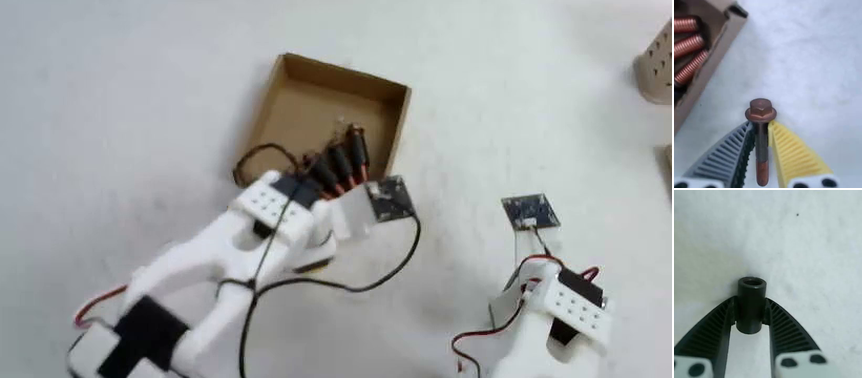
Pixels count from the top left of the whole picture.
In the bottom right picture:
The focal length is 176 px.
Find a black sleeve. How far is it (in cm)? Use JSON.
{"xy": [751, 295], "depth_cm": 12.4}
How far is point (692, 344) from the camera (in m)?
0.090
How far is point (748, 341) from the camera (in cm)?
17.4
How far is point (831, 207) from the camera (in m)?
0.128
